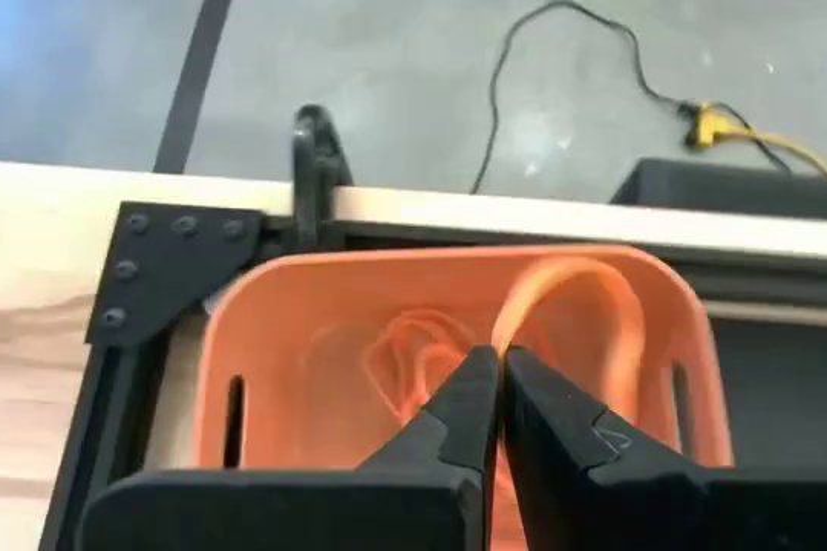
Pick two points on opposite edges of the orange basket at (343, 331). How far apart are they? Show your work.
Real size ≈ 15.6 cm
Edge pixels: (203, 359), (715, 355)
Size in pixels = √((715 − 203)² + (359 − 355)²) = 512 px
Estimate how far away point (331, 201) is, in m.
0.205
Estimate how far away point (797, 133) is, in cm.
115.6
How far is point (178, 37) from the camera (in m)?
1.246
